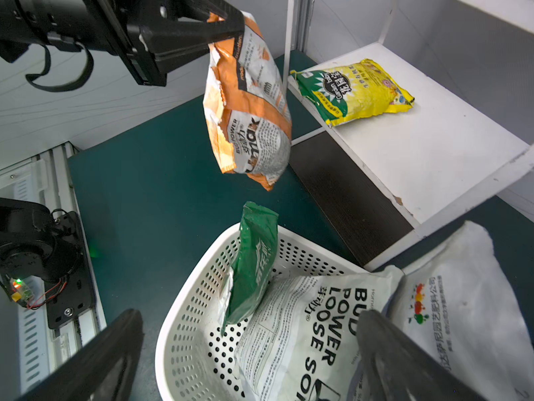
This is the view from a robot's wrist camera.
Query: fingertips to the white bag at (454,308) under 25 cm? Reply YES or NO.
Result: YES
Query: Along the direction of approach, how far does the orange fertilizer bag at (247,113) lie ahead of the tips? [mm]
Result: 138 mm
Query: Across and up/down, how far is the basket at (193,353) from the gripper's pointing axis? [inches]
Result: Left 3.0 in, then down 10.0 in
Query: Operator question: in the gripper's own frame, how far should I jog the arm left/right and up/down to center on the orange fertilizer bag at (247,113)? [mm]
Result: Right 1 mm, then up 62 mm
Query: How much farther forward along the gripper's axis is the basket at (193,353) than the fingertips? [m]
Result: 0.140 m
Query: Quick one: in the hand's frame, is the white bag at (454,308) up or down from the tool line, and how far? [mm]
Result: Down 52 mm
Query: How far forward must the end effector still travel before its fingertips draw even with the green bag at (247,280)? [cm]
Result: 10.6 cm
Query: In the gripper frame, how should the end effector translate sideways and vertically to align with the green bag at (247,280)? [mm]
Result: Right 1 mm, then down 84 mm
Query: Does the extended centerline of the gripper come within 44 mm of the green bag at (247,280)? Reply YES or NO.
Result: NO
